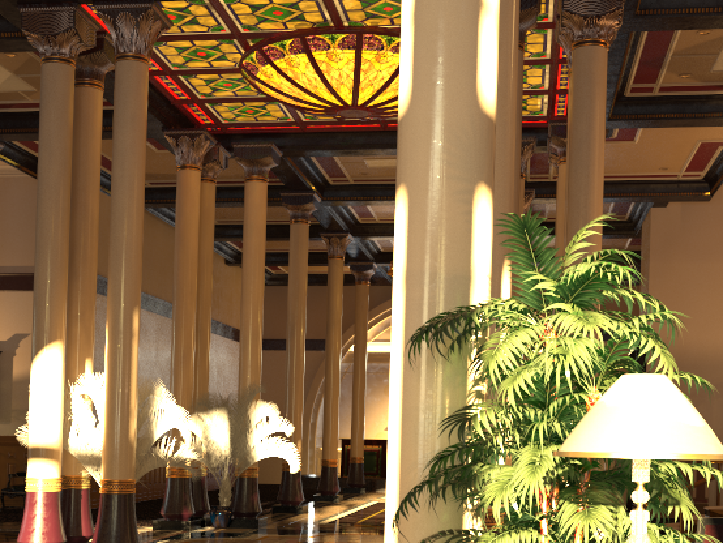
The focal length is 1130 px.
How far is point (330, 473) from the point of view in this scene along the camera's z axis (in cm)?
2448

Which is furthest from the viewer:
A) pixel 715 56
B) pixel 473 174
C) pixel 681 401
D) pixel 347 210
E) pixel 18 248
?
pixel 347 210

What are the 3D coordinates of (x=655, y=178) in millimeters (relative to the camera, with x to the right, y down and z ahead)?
(5296, -1643, 20902)

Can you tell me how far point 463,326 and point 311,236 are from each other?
22.0 m

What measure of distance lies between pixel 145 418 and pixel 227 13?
15.3 feet

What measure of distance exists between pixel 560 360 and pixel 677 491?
24.2 inches

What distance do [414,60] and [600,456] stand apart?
1.97m

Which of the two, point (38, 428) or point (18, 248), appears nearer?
point (38, 428)

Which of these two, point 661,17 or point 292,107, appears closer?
point 661,17

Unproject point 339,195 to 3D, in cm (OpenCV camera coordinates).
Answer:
(-42, -141, 2192)

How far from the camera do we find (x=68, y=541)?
12.5 metres

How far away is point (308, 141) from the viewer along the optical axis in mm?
18200

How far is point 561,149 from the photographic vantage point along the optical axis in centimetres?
1641

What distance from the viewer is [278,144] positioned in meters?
18.3

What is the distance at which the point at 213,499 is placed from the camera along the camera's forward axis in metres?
24.6

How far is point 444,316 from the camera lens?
373cm

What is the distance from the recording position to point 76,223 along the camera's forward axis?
13.0 m

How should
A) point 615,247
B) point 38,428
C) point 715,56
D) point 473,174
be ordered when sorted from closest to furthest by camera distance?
point 473,174 → point 38,428 → point 715,56 → point 615,247

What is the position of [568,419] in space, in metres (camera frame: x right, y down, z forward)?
(0.63, 0.44, 3.37)

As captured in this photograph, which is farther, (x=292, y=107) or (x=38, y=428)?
(x=292, y=107)

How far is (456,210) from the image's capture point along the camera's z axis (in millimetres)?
3957

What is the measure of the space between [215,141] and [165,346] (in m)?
8.55

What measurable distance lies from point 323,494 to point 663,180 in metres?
9.63
